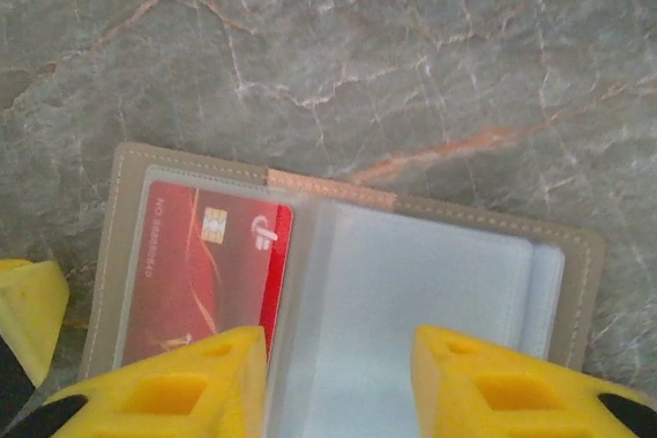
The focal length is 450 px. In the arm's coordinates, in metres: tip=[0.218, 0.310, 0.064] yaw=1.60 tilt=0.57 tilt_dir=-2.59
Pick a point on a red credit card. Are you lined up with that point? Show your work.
Red credit card: at (213, 249)
Going straight down, the gripper lands at: (386, 295)
Error right in the picture ≈ -0.056 m
Error up in the picture ≈ 0.014 m
Picture right, in the arm's axes = (cos(yaw), sin(yaw)) = (cos(1.60), sin(1.60)) = (-0.029, 1.000)
Picture up, in the arm's axes = (-sin(yaw), cos(yaw)) = (-1.000, -0.029)
Move = error right × picture right + error up × picture up = -0.056 × (-0.029, 1.000) + 0.014 × (-1.000, -0.029) = (-0.012, -0.056) m
Goal = tip + move = (0.218, 0.310) + (-0.012, -0.056) = (0.206, 0.254) m
Length of the move = √((-0.012)² + (-0.056)²) = 0.057 m
Lined up (within 0.02 m)? 0.057 ≥ 0.02, so no
